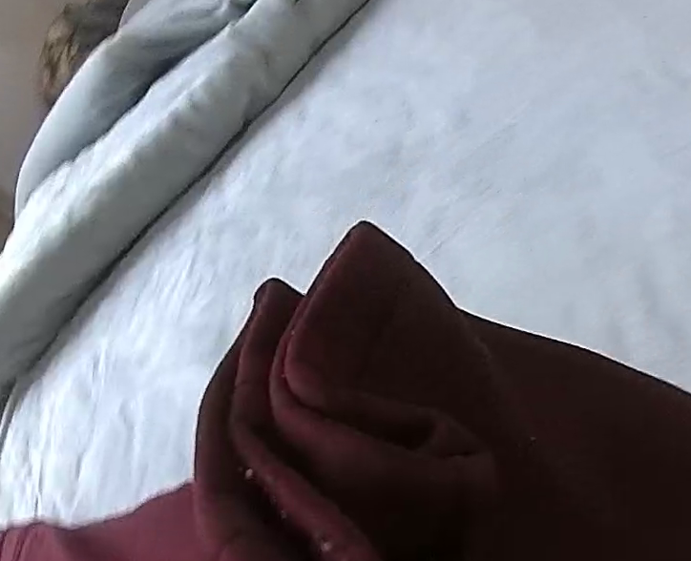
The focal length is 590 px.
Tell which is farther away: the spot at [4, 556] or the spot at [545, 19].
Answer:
spot at [545, 19]
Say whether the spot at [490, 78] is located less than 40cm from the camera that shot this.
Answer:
No
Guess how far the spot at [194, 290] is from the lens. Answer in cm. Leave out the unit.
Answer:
65.0
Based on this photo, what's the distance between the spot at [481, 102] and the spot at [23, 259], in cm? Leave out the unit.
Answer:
64.1
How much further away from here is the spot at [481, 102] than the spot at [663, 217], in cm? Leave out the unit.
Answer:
22.8
